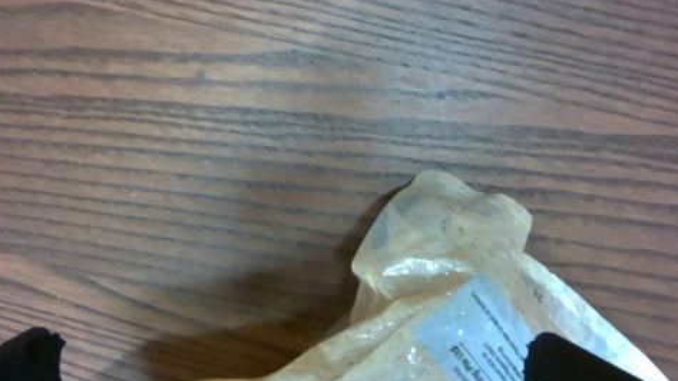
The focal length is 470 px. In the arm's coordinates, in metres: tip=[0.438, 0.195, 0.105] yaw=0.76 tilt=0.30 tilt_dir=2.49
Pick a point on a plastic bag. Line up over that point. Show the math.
Plastic bag: at (412, 378)
Going straight down, the gripper lands at: (318, 232)
Offset right in the image ≈ 0.033 m
Offset up in the image ≈ -0.035 m
Image right, in the arm's axes = (cos(yaw), sin(yaw)) = (cos(0.76), sin(0.76)) = (0.725, 0.689)
Image up, in the arm's axes = (-sin(yaw), cos(yaw)) = (-0.689, 0.725)
Move = offset right × image right + offset up × image up = 0.033 × (0.725, 0.689) + (-0.035) × (-0.689, 0.725) = (0.048, -0.003) m
New position = tip + move = (0.438, 0.195) + (0.048, -0.003) = (0.486, 0.192) m
Length of the move = √(0.048² + (-0.003)²) = 0.048 m
Already lined up (within 0.02 m)? 0.048 ≥ 0.02, so no
